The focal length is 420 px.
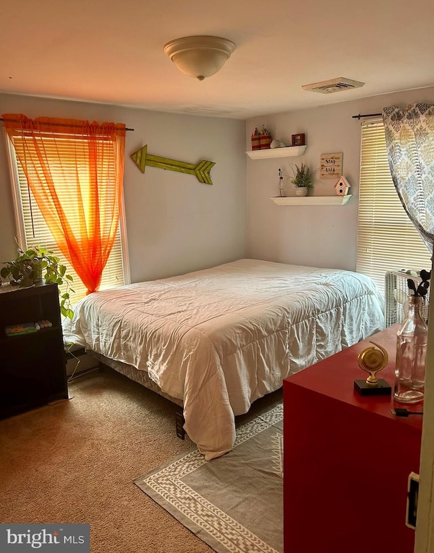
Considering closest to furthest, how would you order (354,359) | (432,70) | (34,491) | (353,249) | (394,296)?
(354,359), (34,491), (432,70), (394,296), (353,249)

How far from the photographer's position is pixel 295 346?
118 inches

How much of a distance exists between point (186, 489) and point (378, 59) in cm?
262

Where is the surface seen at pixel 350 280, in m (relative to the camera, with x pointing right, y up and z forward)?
(1.14, -0.03, 3.62)

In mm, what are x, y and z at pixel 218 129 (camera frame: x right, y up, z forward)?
(18, 1536, 4422)

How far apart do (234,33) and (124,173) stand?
78.8 inches

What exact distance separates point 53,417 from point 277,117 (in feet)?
11.4

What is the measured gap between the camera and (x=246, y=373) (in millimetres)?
2652

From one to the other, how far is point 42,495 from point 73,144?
2497mm

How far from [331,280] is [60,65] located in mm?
2524

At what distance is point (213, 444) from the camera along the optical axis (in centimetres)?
245

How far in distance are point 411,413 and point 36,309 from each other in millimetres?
2848

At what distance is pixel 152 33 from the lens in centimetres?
191

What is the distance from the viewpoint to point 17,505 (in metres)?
2.11

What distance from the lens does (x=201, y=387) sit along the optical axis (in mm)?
2439

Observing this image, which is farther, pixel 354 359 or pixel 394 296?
pixel 394 296

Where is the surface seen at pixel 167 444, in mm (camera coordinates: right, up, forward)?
(-304, -1038, 2613)

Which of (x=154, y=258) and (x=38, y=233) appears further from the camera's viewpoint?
(x=154, y=258)

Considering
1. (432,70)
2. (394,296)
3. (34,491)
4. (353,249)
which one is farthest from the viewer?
(353,249)

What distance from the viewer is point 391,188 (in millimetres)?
3656

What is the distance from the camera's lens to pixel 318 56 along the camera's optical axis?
2.35 meters

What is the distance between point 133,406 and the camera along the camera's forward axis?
10.2 ft
